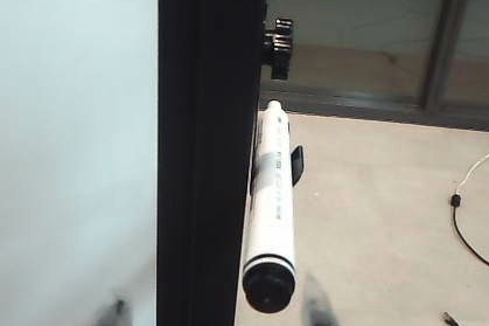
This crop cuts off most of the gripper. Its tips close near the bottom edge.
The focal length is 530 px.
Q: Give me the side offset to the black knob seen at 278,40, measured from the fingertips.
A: For the black knob seen at 278,40: 0.4 in right.
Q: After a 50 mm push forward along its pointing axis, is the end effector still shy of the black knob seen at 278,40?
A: Yes
